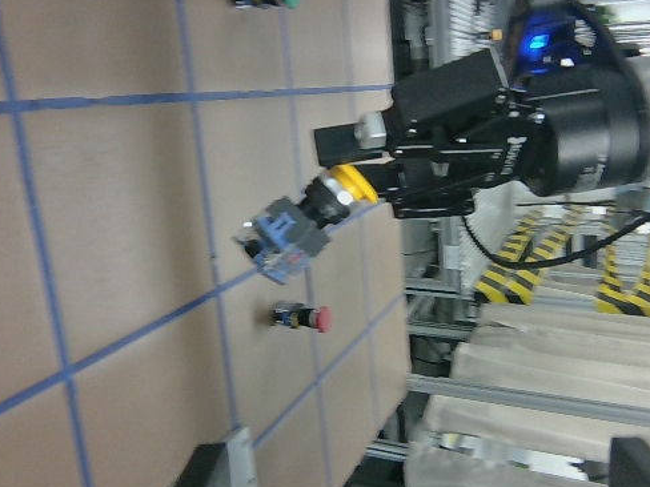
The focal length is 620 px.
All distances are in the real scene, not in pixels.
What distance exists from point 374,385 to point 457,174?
0.957 meters

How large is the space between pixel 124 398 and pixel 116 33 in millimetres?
368

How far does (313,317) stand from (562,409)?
77.8 centimetres

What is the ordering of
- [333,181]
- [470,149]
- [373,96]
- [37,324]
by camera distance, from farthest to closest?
[373,96] > [37,324] > [333,181] > [470,149]

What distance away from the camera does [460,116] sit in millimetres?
351

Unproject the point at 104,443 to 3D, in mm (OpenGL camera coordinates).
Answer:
(-218, -199, -634)

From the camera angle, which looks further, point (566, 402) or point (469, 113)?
point (566, 402)

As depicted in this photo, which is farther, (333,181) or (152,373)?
(152,373)

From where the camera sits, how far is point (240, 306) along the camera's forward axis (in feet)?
2.746

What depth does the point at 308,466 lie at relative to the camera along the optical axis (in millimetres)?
1038

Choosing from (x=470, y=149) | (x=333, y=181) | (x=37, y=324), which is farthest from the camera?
(x=37, y=324)

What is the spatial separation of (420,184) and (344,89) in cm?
73.6

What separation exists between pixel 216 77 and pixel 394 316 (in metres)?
0.794

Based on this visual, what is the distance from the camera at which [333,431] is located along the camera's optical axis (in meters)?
1.126

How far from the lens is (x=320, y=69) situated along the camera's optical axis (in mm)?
1021

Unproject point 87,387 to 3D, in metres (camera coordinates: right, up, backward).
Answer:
(-0.226, -0.138, -0.610)

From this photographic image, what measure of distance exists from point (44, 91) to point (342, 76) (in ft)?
2.113

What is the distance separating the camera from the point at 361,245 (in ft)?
3.975

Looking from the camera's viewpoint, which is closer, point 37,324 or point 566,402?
point 37,324

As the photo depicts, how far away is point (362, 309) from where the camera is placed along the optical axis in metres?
1.232

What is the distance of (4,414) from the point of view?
0.533 metres

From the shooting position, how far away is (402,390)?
147.8cm

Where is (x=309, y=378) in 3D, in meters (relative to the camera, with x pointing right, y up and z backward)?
(-0.025, -0.223, -1.029)
